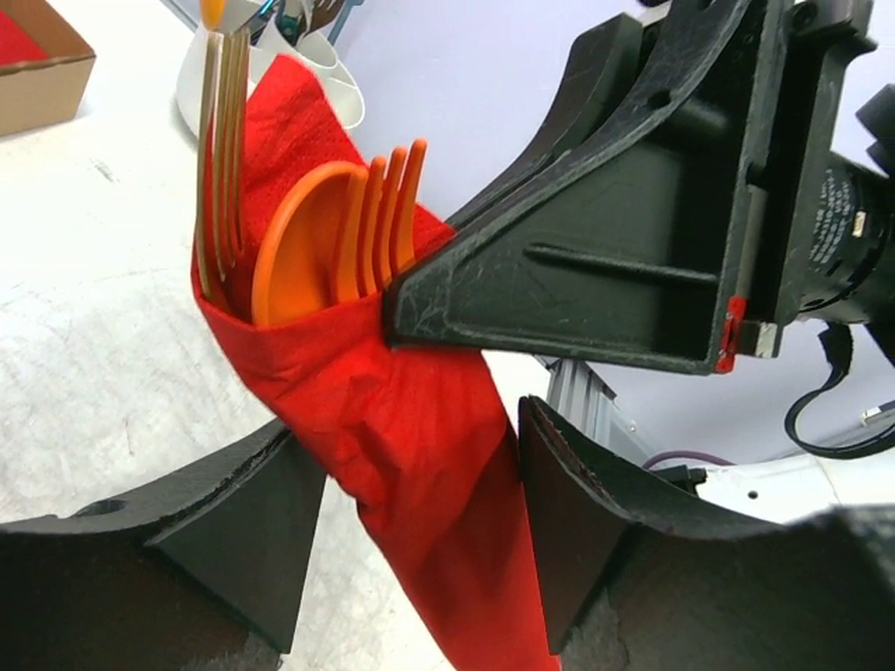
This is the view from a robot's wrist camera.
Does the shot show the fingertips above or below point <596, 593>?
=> above
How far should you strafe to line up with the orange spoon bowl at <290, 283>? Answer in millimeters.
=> 22 left
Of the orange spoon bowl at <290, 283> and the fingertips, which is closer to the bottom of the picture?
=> the fingertips
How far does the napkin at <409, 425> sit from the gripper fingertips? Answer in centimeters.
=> 3.0
